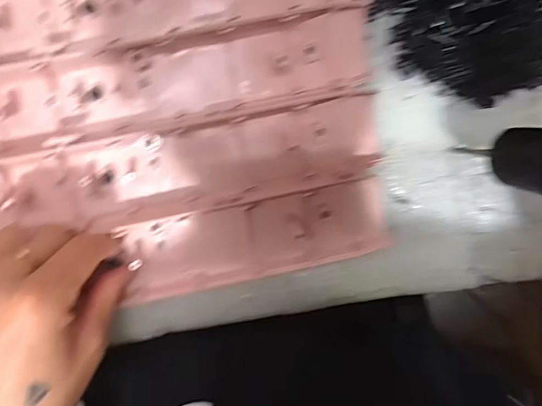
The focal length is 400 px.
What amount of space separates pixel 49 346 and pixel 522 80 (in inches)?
12.14

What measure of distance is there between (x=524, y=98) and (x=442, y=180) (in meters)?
0.074

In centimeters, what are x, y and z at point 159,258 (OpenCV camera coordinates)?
(-7.2, 3.4, 25.2)

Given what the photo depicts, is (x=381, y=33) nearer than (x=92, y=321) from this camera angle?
No

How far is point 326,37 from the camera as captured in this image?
0.793ft

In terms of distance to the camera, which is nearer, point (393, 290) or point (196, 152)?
point (196, 152)

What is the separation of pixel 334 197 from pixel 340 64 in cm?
8.4

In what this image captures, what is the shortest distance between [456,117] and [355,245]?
0.106 metres

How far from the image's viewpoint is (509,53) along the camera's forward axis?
0.845 feet

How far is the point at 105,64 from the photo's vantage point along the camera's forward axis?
0.227 meters

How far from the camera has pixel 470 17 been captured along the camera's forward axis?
0.789 ft

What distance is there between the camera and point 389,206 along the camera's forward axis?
27.1 centimetres

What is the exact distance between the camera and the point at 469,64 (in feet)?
0.837

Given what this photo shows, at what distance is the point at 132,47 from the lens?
0.729ft

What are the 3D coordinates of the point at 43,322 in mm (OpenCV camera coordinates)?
(-96, 50, 165)

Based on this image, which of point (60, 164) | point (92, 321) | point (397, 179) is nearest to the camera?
point (92, 321)

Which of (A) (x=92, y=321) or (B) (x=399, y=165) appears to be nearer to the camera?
(A) (x=92, y=321)

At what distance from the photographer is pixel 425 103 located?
26.7 centimetres

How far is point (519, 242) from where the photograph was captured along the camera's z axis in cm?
28.8

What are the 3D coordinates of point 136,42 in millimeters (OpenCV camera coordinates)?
(-81, -97, 222)

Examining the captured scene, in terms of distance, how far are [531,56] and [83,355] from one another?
31.2 cm

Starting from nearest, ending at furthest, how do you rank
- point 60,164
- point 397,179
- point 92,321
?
point 92,321, point 60,164, point 397,179

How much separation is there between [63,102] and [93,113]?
0.020 metres
